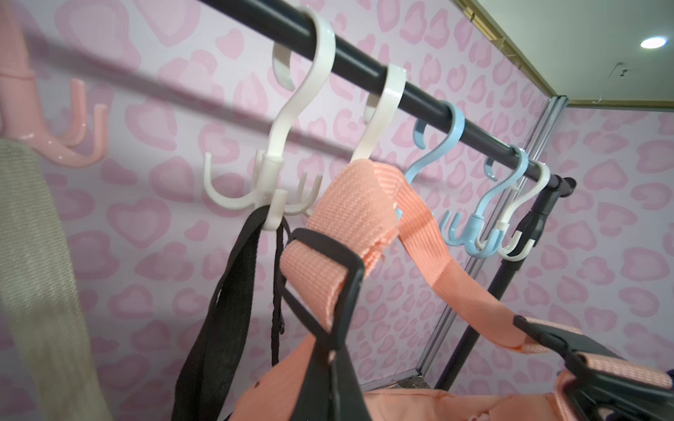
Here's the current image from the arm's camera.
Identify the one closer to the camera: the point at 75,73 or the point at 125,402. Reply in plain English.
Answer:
Comparing how far the point at 75,73 and the point at 125,402 are from the camera, the nearer is the point at 75,73.
